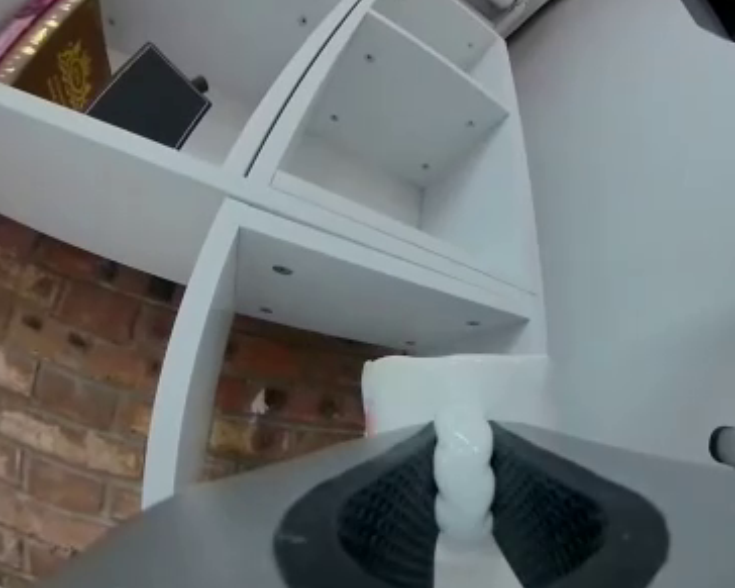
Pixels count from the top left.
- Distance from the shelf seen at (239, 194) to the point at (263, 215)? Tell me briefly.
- Close to 20 mm.
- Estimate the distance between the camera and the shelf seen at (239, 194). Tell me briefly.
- 188 mm, roughly.
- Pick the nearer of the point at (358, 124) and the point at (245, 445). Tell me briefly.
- Going with the point at (245, 445).
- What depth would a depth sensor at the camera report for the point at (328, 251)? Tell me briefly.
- Looks like 204 mm.
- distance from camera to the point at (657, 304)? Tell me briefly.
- Somewhere near 389 mm.
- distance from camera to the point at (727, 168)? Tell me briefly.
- Close to 279 mm.
